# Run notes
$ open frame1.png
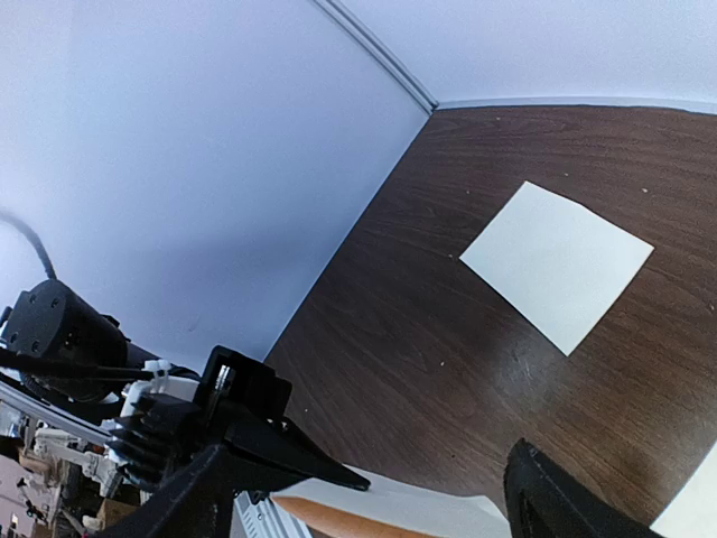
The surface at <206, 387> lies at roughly 189 mm from the camera.
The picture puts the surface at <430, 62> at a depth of 653 mm.
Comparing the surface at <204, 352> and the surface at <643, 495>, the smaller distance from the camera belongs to the surface at <643, 495>.
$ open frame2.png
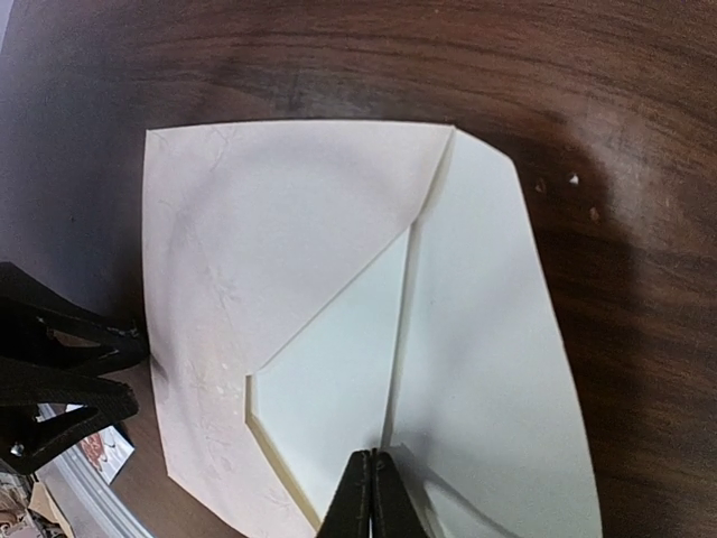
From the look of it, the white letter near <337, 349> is 91 mm from the camera.
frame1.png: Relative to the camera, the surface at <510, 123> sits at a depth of 550 mm.
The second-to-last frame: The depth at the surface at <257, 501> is 507 mm.
